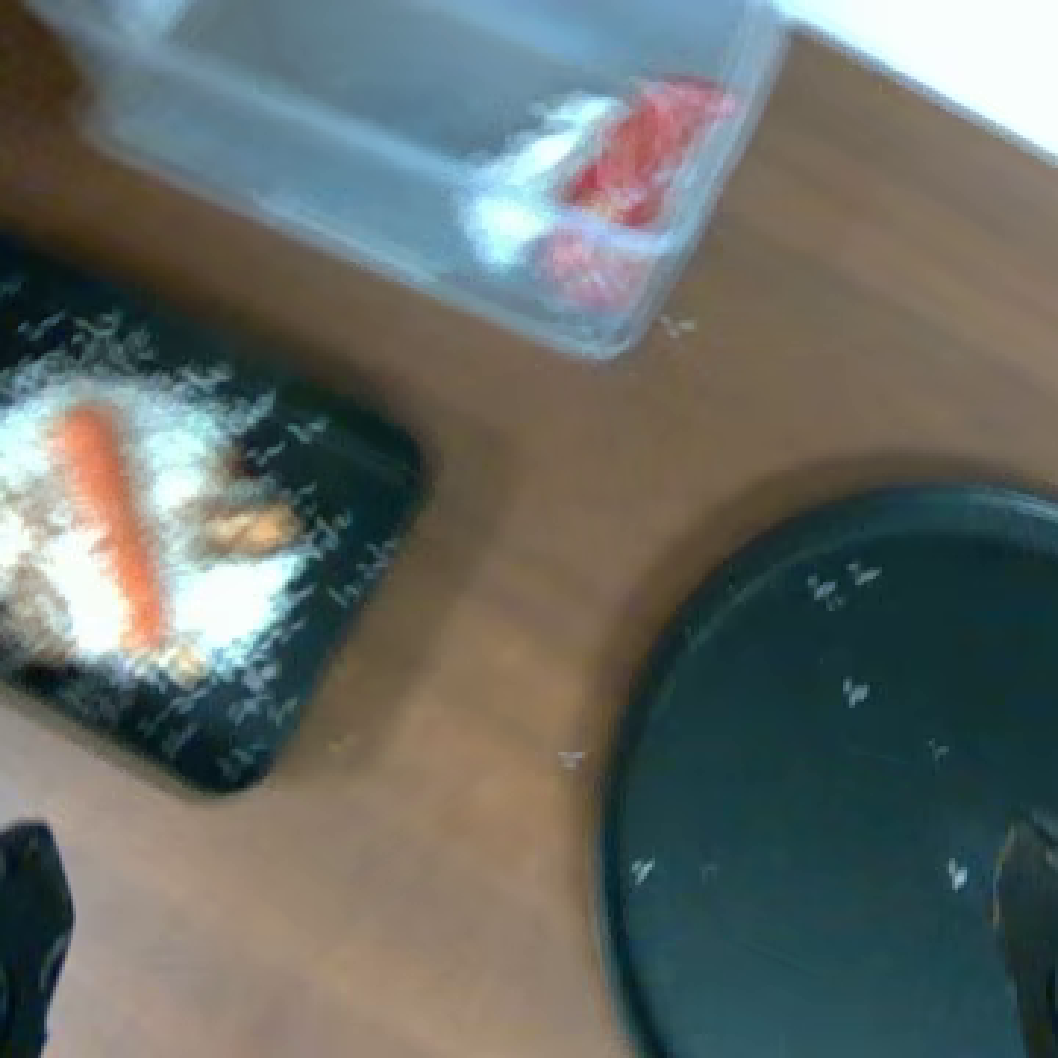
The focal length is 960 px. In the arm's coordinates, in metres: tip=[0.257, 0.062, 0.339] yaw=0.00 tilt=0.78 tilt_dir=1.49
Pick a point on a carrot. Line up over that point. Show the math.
Carrot: at (86, 430)
Going straight down, the gripper lands at: (466, 853)
Offset right in the picture ≈ -0.181 m
Offset up in the picture ≈ 0.180 m
Picture right, in the arm's axes = (cos(yaw), sin(yaw)) = (cos(0.00), sin(0.00)) = (1.000, 0.000)
Picture up, in the arm's axes = (-sin(yaw), cos(yaw)) = (0.000, 1.000)
Move = offset right · picture right + offset up · picture up = -0.181 · (1.000, 0.000) + 0.180 · (0.000, 1.000) = (-0.181, 0.180) m
Target = tip + move = (0.257, 0.062) + (-0.181, 0.180) = (0.076, 0.242) m
Length of the move = √((-0.181)² + 0.180²) = 0.255 m
Lined up before moving (within 0.02 m)? 0.255 ≥ 0.02, so no
